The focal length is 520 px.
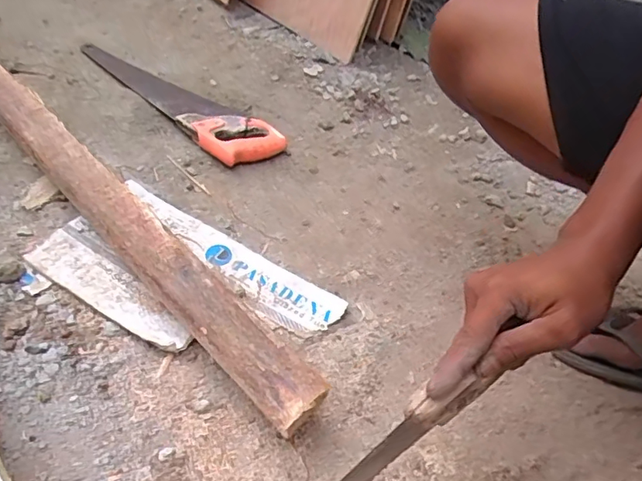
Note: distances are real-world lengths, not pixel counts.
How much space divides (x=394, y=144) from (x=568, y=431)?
50.6 centimetres

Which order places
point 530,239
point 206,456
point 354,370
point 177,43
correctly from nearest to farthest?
point 206,456, point 354,370, point 530,239, point 177,43

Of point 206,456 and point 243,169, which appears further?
point 243,169

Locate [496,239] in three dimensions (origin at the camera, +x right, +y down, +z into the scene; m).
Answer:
(0.243, -0.002, 0.745)

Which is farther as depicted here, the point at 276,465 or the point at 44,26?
the point at 44,26

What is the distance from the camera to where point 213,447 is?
1.585ft

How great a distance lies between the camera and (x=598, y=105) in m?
0.49

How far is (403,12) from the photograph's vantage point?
1.07m

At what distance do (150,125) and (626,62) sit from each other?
2.180 feet

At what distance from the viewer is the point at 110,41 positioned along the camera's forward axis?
3.481ft

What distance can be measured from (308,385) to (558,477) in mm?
261

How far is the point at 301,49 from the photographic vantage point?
1076mm

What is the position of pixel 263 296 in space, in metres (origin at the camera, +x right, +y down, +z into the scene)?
(-0.069, 0.067, 0.621)

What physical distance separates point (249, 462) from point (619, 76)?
0.49 meters

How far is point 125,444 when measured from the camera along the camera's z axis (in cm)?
47.5

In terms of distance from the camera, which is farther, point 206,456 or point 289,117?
point 289,117

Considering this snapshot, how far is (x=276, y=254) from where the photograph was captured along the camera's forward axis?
67.6 cm

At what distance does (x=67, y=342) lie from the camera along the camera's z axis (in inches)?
21.34

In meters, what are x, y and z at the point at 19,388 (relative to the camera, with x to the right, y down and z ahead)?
(-0.299, 0.147, 0.497)

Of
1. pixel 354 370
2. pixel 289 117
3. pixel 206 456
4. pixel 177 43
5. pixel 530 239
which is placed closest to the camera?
pixel 206 456

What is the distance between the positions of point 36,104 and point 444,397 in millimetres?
737

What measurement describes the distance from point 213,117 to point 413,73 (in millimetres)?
428

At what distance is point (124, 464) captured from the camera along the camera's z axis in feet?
1.52
